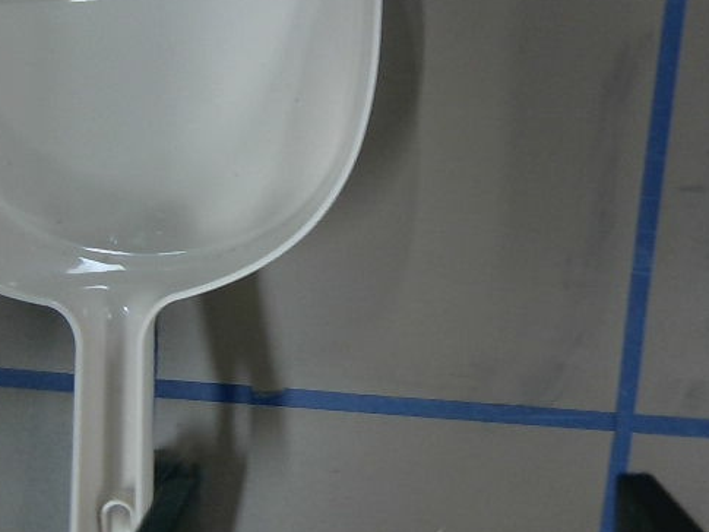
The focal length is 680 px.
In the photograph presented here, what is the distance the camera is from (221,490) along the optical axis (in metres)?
0.357

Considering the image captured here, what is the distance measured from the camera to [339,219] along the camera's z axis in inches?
13.18

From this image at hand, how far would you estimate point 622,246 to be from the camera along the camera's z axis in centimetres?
33.2

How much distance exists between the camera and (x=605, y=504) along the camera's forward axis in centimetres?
35.2

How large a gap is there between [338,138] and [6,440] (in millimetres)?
234

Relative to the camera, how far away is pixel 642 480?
140 millimetres

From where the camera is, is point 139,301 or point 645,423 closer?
point 139,301

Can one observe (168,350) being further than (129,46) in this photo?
Yes

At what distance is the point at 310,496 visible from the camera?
0.356 meters

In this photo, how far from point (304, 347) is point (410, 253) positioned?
71mm

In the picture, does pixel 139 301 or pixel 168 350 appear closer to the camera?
pixel 139 301

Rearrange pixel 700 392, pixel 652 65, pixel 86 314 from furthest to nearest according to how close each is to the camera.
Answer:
pixel 700 392 → pixel 652 65 → pixel 86 314

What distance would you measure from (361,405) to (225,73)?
0.582 feet

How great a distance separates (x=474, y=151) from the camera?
1.075ft

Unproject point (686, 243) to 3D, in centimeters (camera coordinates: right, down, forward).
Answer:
(16.2, -1.1, 33.1)

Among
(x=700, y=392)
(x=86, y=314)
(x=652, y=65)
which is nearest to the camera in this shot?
(x=86, y=314)

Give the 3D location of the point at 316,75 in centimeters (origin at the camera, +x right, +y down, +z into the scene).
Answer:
(-1.8, -9.1, 32.0)

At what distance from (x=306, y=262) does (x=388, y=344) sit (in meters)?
0.058

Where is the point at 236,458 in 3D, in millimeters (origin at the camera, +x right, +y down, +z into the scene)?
(-61, 99, 354)

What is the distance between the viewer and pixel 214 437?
0.353m

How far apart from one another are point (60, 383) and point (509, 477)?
0.236m

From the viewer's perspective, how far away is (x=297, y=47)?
0.319 m

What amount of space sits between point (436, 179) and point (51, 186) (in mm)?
190
